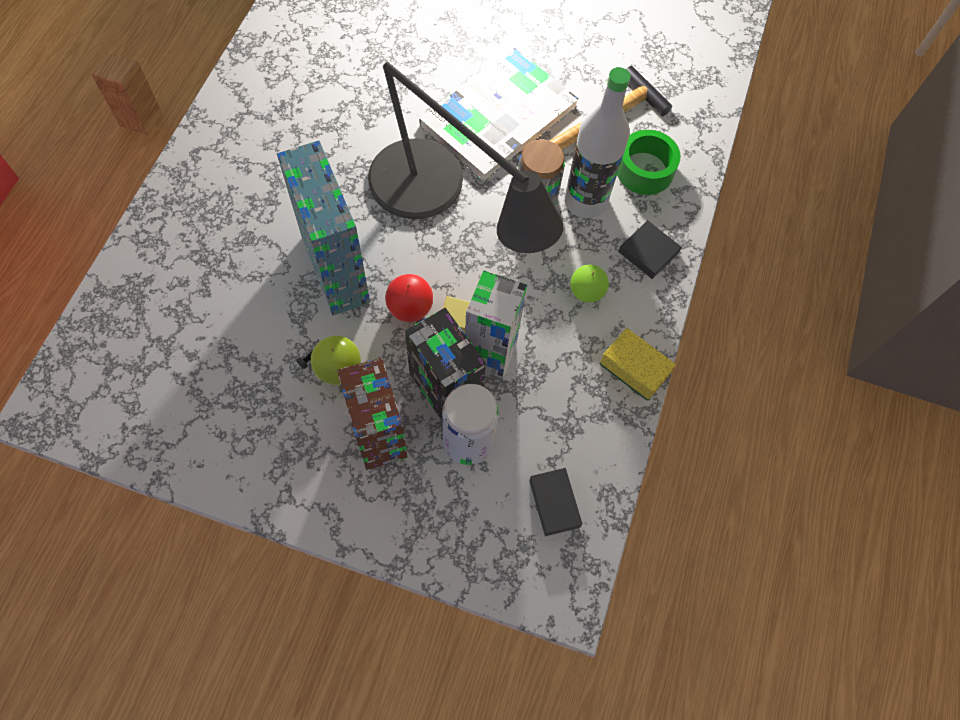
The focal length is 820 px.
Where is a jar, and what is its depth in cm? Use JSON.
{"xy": [469, 424], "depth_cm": 109.7}
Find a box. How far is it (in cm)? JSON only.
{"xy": [373, 413], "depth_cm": 109.7}
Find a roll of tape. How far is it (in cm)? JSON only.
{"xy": [653, 147], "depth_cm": 145.0}
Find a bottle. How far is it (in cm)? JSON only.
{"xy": [599, 150], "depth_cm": 124.2}
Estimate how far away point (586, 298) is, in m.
1.31
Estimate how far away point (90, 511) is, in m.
1.95
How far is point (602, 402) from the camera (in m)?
1.28
